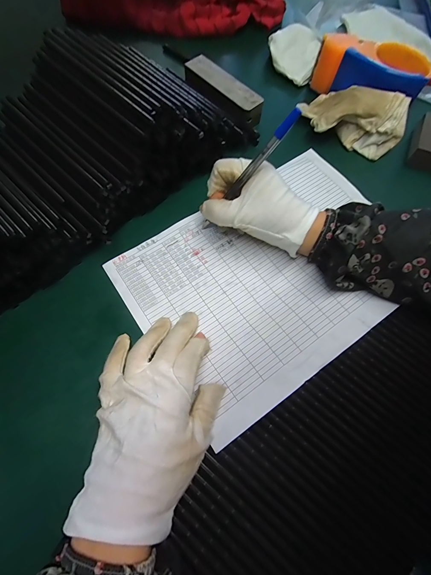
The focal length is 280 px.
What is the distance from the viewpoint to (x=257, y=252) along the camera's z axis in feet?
0.993

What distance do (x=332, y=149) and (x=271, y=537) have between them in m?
0.410

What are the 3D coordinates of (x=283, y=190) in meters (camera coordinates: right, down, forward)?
(0.062, -0.088, 0.255)

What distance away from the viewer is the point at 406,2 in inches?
19.61

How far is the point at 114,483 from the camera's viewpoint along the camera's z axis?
17.5cm

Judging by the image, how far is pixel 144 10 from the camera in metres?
0.440

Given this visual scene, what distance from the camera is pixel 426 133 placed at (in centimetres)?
33.8

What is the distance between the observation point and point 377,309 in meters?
0.271

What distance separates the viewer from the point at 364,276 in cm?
25.7

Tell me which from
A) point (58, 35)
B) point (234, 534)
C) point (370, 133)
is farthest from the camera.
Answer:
point (370, 133)

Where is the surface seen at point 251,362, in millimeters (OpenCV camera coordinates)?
(32, 67, 251)

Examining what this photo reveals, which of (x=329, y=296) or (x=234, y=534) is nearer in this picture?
(x=234, y=534)

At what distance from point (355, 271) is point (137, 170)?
0.226 m

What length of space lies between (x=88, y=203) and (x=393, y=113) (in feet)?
1.173

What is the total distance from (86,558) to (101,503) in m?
0.025

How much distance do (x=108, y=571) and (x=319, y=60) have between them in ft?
1.771

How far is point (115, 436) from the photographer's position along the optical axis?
19.5 cm

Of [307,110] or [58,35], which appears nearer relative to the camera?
[58,35]

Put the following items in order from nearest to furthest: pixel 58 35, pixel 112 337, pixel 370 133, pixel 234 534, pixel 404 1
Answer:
1. pixel 234 534
2. pixel 112 337
3. pixel 58 35
4. pixel 370 133
5. pixel 404 1

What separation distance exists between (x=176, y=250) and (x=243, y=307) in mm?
93

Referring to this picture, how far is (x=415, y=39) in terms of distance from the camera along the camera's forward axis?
0.446 m

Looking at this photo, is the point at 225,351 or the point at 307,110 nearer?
the point at 225,351

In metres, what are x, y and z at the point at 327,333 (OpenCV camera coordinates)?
(0.102, 0.042, 0.257)
